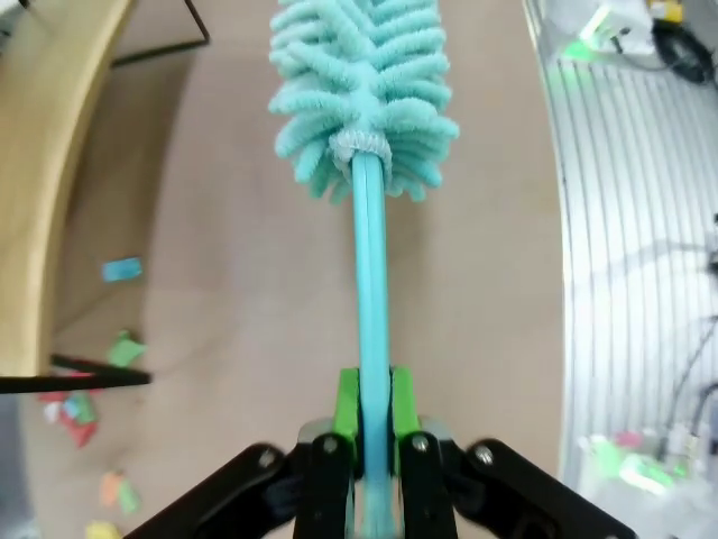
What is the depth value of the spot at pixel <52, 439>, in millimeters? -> It's 348 mm away.
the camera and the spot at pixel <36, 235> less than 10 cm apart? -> no
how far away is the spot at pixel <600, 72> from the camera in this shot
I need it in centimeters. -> Maybe 55.1 cm.
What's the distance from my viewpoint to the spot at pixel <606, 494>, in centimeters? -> 41.0 cm from the camera.
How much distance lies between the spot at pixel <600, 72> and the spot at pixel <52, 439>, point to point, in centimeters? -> About 96.2 cm apart.
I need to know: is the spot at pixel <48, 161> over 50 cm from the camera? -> no
